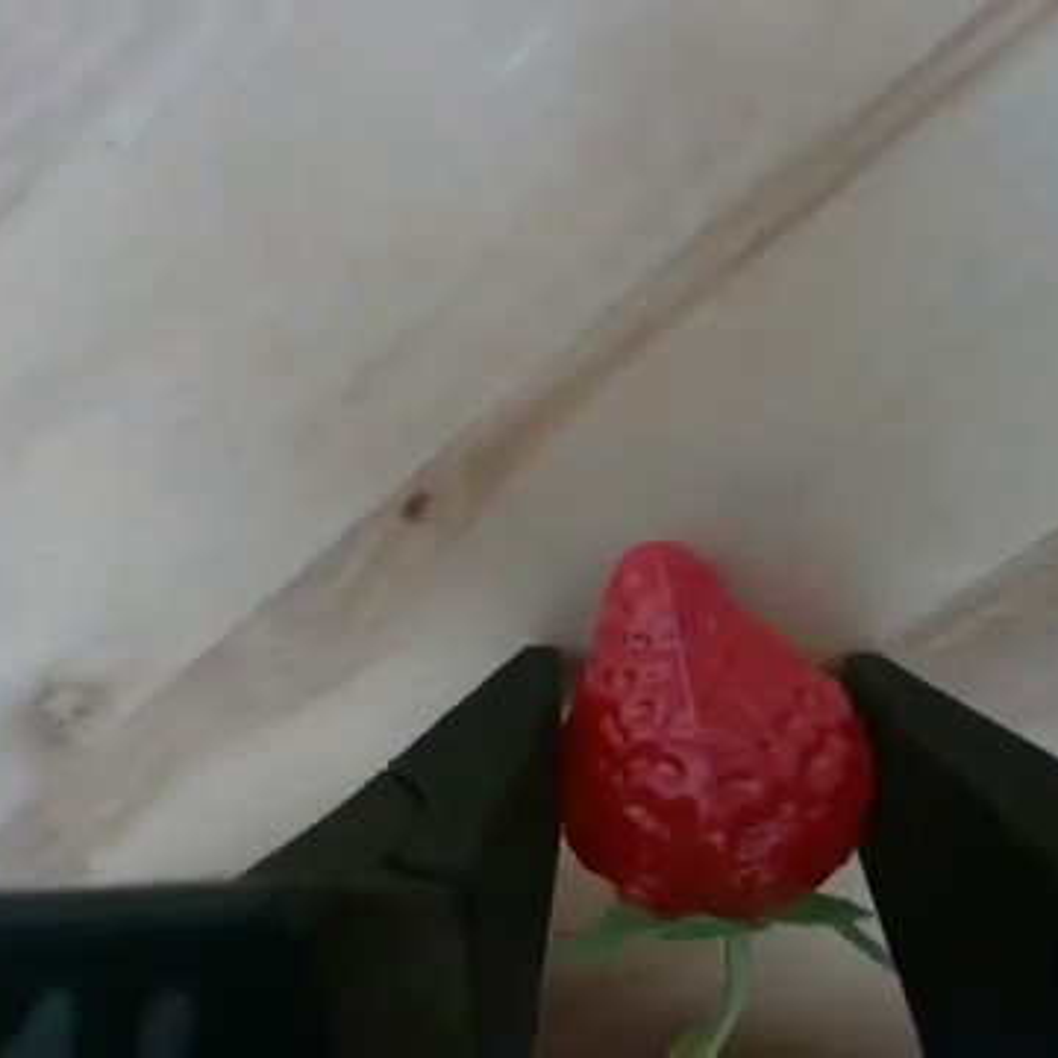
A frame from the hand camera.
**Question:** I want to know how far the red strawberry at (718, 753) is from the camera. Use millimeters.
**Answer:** 80mm.

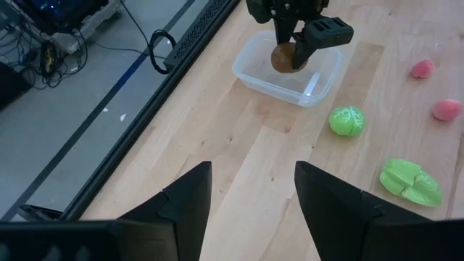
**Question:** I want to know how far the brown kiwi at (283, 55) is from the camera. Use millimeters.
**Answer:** 384mm.

